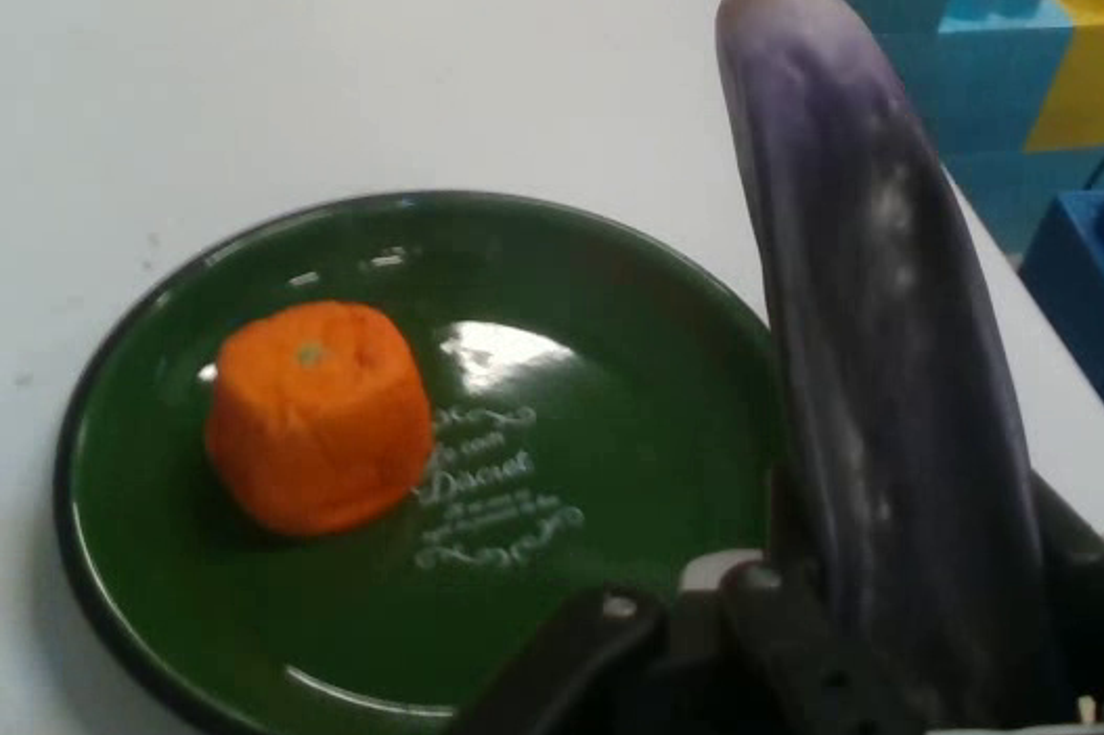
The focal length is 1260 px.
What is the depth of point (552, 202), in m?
0.462
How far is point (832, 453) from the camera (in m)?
0.160
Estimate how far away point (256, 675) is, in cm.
34.0
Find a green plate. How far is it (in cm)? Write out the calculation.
Pixel: (606, 444)
Edges: (102, 635), (696, 266)
Apparent span = √((696 - 102)² + (635 - 266)²) = 699 px
Real span ≈ 22.1 cm
Distance from the camera = focal length × real span / apparent span = 1260 × 22.1 / 699 = 39.8 cm
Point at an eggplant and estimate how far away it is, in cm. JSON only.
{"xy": [893, 382], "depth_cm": 16.0}
